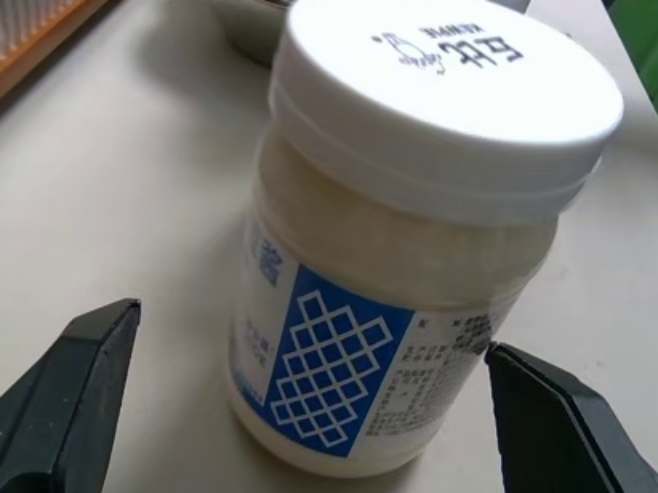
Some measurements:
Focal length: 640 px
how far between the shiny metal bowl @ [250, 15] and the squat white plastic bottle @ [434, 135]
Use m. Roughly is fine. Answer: 0.21 m
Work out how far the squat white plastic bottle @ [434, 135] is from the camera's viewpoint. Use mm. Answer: Approximately 85 mm.
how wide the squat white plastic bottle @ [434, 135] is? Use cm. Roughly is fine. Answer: About 5 cm.
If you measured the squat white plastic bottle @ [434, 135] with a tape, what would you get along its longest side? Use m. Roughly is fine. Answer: Probably 0.10 m.
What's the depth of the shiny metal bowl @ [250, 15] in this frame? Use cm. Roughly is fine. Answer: Maybe 27 cm.
